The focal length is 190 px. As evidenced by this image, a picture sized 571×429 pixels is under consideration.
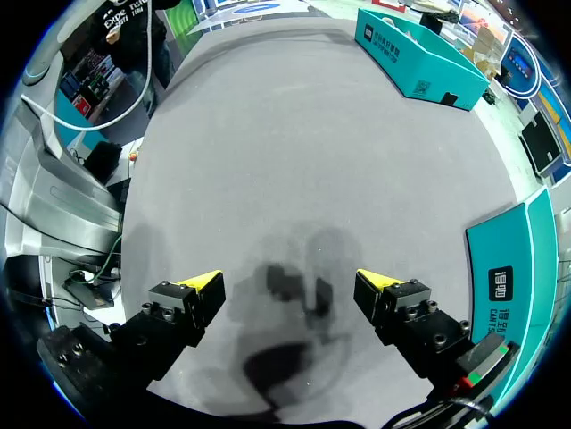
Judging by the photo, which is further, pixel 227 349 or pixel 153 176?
pixel 153 176

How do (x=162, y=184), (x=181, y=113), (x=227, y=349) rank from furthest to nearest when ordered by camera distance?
(x=181, y=113) > (x=162, y=184) > (x=227, y=349)

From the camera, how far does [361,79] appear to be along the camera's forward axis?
35.2cm

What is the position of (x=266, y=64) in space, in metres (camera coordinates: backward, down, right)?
(-0.387, -0.361, -0.059)

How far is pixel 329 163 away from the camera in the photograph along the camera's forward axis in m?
0.278

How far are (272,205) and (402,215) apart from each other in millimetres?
192

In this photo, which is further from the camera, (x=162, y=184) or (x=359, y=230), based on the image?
(x=162, y=184)

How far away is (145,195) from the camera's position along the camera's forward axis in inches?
10.97

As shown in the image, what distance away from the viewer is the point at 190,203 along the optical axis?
0.878ft

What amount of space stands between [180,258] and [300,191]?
0.203 metres

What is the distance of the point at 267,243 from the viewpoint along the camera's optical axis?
0.242m

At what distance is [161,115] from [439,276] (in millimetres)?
658

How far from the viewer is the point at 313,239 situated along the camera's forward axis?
24.1 cm

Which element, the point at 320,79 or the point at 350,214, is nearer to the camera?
the point at 350,214

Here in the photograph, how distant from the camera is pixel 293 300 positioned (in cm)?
21.6

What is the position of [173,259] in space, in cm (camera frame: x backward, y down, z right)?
(-23.9, 8.2, -17.5)

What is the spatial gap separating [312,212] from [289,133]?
14.0cm

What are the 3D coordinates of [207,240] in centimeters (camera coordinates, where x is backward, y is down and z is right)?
(-24.7, 5.0, -11.6)

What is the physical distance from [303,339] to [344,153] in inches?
10.85

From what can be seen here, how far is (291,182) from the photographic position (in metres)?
0.270

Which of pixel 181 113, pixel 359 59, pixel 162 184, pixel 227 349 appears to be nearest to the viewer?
pixel 227 349

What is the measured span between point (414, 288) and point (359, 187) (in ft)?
0.693

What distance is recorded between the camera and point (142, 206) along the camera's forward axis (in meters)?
0.272
